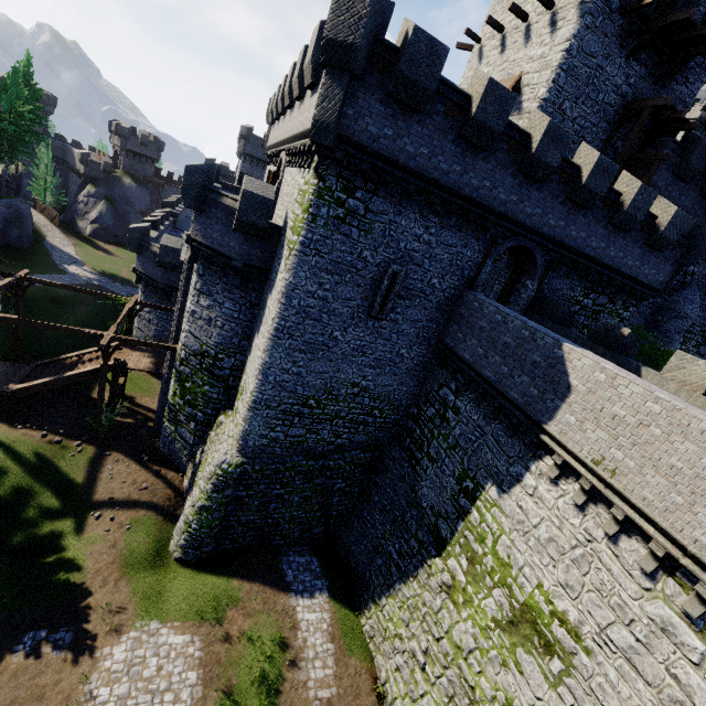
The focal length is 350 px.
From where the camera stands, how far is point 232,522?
17.4 metres

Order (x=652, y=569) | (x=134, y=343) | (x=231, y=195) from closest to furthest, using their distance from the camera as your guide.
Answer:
(x=652, y=569) → (x=231, y=195) → (x=134, y=343)

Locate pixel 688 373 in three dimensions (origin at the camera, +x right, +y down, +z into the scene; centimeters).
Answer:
(1106, 67, 1162)

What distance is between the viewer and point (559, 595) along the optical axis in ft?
33.9

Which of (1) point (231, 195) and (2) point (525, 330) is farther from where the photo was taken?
(1) point (231, 195)

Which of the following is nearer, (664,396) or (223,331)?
(664,396)

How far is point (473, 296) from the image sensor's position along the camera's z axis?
15297mm

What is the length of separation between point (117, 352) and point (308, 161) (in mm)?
18037

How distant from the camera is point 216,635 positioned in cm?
1461

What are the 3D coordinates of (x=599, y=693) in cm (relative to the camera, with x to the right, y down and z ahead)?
(631, 871, 903)

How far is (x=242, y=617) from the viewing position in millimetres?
15414

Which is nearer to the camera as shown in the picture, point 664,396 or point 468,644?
point 664,396

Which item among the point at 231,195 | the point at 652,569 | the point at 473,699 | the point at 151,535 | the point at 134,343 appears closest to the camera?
the point at 652,569

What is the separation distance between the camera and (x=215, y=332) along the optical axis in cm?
1852

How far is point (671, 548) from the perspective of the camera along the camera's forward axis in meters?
8.01

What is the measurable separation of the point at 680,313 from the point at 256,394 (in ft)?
95.1

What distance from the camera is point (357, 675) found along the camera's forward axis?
14.8 metres

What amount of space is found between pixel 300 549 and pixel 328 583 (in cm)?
219

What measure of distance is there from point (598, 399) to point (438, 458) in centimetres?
766

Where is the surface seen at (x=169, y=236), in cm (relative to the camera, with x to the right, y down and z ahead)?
(-1358, -860, 2609)

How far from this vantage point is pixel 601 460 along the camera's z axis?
956cm

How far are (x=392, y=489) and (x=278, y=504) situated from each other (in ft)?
19.3

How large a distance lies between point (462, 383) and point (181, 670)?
51.2 ft
